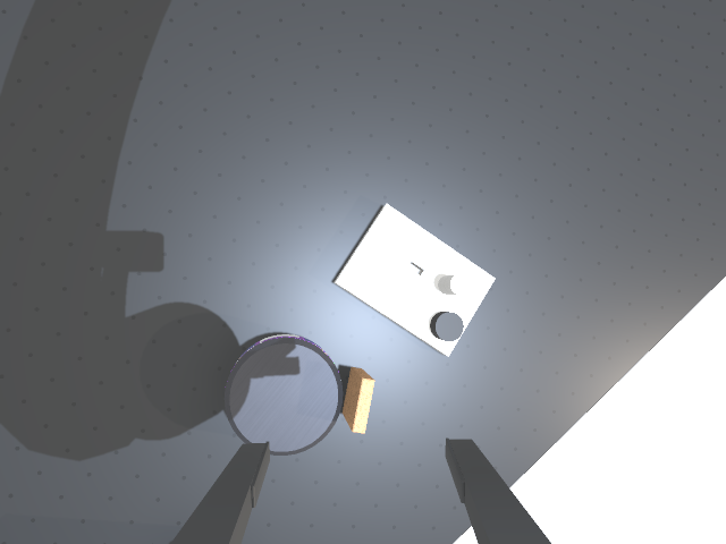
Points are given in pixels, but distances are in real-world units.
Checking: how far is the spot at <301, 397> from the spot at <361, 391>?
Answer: ~4.6 cm
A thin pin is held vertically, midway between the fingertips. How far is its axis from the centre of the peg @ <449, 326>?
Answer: ~11.0 cm
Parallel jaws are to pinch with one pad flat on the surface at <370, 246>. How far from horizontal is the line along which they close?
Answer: ~90°
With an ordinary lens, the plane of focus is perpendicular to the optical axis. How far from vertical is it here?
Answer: ~80°
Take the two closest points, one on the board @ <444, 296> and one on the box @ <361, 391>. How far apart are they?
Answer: ~4.6 cm
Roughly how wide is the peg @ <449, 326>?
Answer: ~2.3 cm
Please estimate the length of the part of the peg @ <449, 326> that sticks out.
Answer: ~1.4 cm
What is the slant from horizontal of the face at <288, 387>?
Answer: ~0°
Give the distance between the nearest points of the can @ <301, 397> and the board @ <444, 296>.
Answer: ~4.8 cm
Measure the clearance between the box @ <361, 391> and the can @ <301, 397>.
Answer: ~0.6 cm
